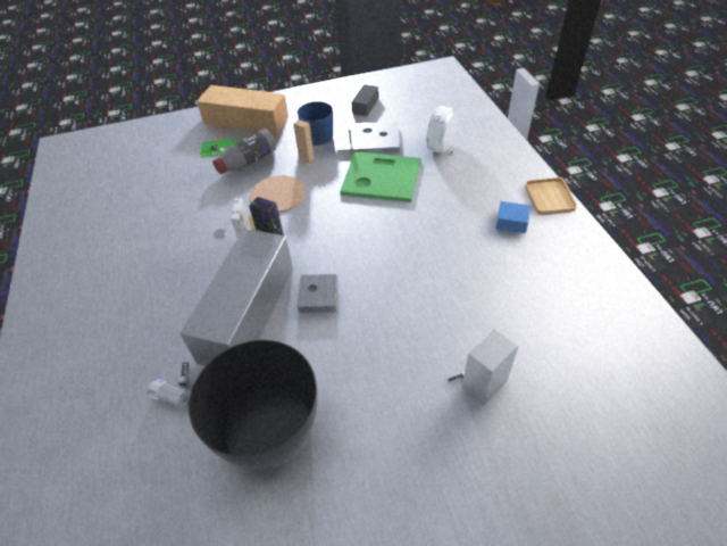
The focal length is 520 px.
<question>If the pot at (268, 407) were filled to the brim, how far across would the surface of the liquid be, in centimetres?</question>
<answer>14.8</answer>
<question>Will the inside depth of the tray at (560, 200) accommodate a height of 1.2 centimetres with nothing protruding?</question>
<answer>no</answer>
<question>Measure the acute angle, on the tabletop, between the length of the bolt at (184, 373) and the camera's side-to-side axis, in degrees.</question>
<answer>82</answer>
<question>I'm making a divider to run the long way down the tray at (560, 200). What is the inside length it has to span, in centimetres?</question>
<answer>8.1</answer>
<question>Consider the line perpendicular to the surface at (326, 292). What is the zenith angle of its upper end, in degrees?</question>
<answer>0</answer>
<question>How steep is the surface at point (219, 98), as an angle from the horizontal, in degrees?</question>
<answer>1</answer>
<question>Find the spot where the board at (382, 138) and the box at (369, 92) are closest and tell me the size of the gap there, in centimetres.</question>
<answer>4.5</answer>
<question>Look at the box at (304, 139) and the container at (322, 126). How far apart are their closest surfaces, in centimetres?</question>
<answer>3.0</answer>
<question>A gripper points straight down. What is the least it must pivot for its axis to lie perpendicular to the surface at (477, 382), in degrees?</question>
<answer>90</answer>
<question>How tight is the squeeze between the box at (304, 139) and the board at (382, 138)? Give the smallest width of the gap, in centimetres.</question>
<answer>4.8</answer>
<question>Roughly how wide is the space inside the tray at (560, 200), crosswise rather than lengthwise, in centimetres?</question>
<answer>6.7</answer>
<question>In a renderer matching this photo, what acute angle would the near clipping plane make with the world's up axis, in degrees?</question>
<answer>49</answer>
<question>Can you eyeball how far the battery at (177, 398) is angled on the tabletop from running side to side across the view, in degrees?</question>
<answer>21</answer>
